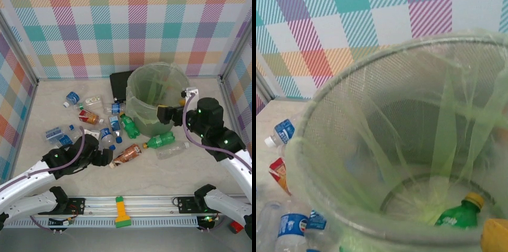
Measure the gap from the fingertips to the green bottle at (459, 216). I need it in mm. Digits only. 306
